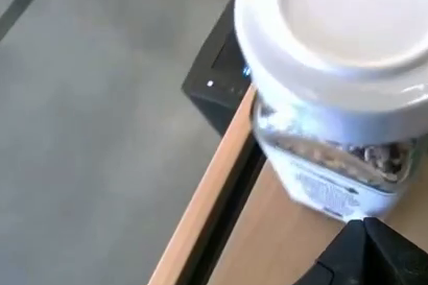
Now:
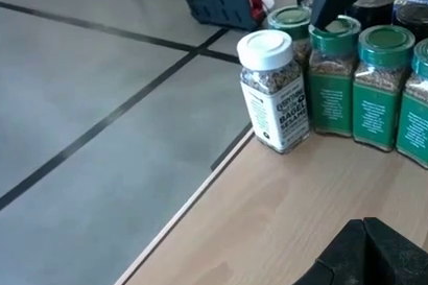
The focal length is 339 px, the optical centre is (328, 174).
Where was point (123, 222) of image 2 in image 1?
[88, 137]
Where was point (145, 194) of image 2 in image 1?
[105, 100]
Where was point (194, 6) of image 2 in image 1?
out of view
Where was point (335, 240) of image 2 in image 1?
on the gripper
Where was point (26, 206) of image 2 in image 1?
out of view
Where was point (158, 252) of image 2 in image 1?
out of view
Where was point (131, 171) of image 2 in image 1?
[79, 70]
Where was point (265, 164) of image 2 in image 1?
[313, 230]
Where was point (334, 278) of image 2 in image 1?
on the gripper
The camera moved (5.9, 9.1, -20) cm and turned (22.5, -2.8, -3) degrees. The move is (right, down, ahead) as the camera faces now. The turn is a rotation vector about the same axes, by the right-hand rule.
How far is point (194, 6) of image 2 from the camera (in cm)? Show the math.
In image 1: out of view, so can't triangulate
Depth: about 232.7 cm
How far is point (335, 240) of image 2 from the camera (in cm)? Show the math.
In image 1: it moves with the camera, so can't triangulate
Depth: about 8.7 cm
